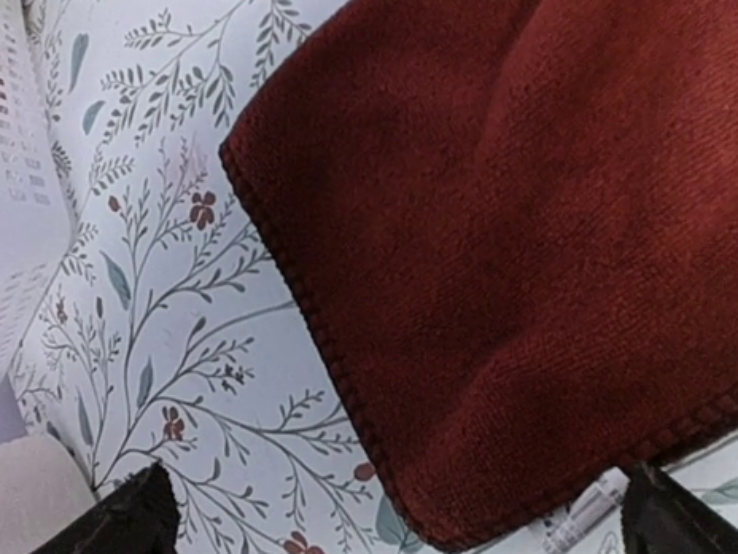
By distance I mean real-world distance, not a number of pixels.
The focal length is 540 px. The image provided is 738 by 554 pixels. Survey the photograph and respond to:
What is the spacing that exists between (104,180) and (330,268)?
0.464 feet

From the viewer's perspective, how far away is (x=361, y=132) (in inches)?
5.25

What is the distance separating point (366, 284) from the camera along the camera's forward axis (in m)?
0.14

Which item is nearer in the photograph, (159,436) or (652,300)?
(652,300)

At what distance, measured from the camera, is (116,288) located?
222mm

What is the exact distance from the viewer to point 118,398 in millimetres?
233

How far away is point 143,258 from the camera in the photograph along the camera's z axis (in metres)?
0.21

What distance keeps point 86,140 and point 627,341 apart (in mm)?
239

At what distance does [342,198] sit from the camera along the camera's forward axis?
5.38 inches

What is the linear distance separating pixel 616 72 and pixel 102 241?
216mm

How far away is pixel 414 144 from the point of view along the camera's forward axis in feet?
0.41

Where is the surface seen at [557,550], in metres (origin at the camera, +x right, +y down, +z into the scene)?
(0.044, 0.067, 0.115)

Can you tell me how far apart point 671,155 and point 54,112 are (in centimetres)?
28.5

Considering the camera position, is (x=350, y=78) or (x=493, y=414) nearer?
(x=493, y=414)

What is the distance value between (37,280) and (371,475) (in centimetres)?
19.3

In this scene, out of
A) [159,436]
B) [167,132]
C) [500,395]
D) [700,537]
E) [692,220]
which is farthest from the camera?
[159,436]

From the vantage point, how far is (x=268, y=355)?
0.17 m

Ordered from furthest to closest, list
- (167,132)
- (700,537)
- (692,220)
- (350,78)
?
(167,132)
(350,78)
(692,220)
(700,537)

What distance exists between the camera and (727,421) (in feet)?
0.30

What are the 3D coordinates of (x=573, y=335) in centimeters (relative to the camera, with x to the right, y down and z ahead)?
(4.1, 1.2, 10.4)

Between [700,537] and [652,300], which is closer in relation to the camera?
[700,537]

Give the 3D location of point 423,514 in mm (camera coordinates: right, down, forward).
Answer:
(12, 57, 120)
